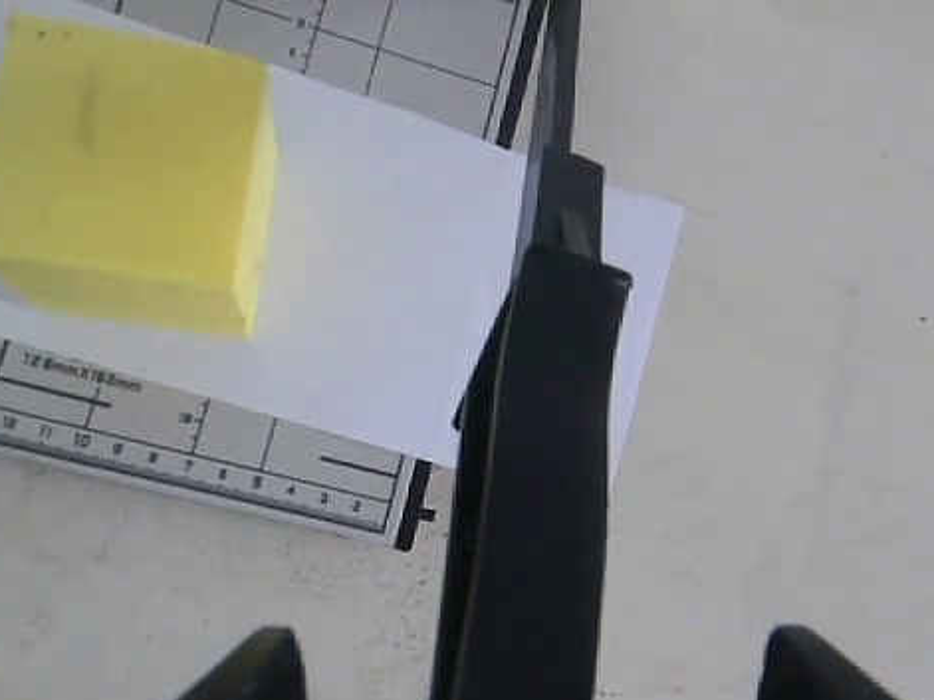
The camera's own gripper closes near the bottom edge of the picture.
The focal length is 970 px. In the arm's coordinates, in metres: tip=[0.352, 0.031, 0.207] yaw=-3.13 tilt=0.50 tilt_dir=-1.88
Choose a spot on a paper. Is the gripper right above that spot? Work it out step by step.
Paper: at (395, 207)
Spot straight below the gripper: (535, 693)
Offset right in the picture ≈ -0.013 m
Offset up in the picture ≈ 0.124 m
Picture right, in the arm's axes = (cos(yaw), sin(yaw)) = (cos(-3.13), sin(-3.13)) = (-1.000, -0.012)
Picture up, in the arm's axes = (-sin(yaw), cos(yaw)) = (0.012, -1.000)
Move = offset right · picture right + offset up · picture up = -0.013 · (-1.000, -0.012) + 0.124 · (0.012, -1.000) = (0.014, -0.124) m
Target = tip + move = (0.352, 0.031) + (0.014, -0.124) = (0.366, -0.093) m
Length of the move = √(0.014² + (-0.124)²) = 0.125 m
Lined up (within 0.02 m)? 0.125 ≥ 0.02, so no
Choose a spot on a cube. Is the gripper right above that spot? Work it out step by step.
Cube: at (127, 183)
Spot straight below the gripper: (535, 693)
Offset right in the picture ≈ -0.078 m
Offset up in the picture ≈ 0.104 m
Picture right, in the arm's axes = (cos(yaw), sin(yaw)) = (cos(-3.13), sin(-3.13)) = (-1.000, -0.012)
Picture up, in the arm's axes = (-sin(yaw), cos(yaw)) = (0.012, -1.000)
Move = offset right · picture right + offset up · picture up = -0.078 · (-1.000, -0.012) + 0.104 · (0.012, -1.000) = (0.079, -0.103) m
Target = tip + move = (0.352, 0.031) + (0.079, -0.103) = (0.431, -0.072) m
Length of the move = √(0.079² + (-0.103)²) = 0.130 m
Lined up (within 0.02 m)? 0.130 ≥ 0.02, so no
